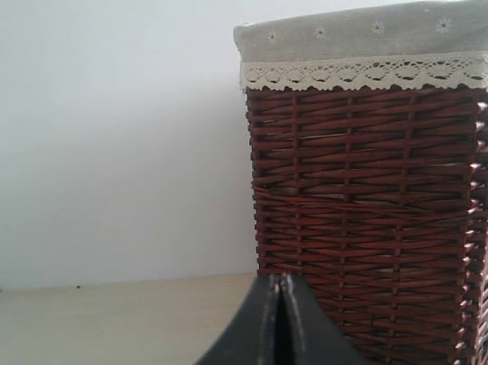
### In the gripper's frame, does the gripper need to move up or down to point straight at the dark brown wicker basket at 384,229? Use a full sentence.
To aim directly at the dark brown wicker basket at 384,229, the end effector must shift, in its own frame, down.

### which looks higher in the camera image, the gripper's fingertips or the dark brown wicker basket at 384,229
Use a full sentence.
In the camera image, the dark brown wicker basket at 384,229 appears higher than the gripper's fingertips.

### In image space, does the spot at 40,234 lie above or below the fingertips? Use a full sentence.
The spot at 40,234 appears above the fingertips in the image.

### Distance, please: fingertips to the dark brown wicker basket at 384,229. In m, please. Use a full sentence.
The dark brown wicker basket at 384,229 sits 0.263m from the gripper's fingertips.

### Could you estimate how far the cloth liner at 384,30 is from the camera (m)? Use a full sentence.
The cloth liner at 384,30 has a depth from the camera of 0.322m.

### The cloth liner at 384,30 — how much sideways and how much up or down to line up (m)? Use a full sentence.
To line the gripper up with the cloth liner at 384,30, it should move 0.078m right and 0.070m up.

